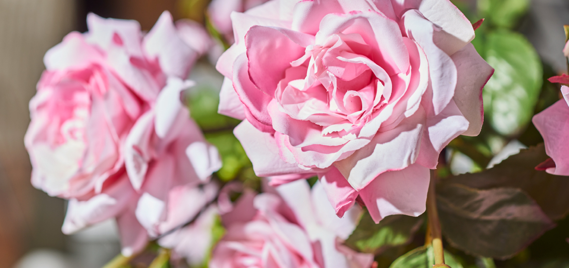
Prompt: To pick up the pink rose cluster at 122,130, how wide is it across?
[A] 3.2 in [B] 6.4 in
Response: [A]

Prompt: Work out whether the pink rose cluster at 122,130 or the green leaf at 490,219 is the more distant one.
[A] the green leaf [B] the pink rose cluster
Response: [B]

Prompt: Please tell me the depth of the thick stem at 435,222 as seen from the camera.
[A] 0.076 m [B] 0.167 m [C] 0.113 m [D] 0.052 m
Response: [B]

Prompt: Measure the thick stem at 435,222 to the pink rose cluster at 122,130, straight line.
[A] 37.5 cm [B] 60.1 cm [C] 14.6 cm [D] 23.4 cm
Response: [C]

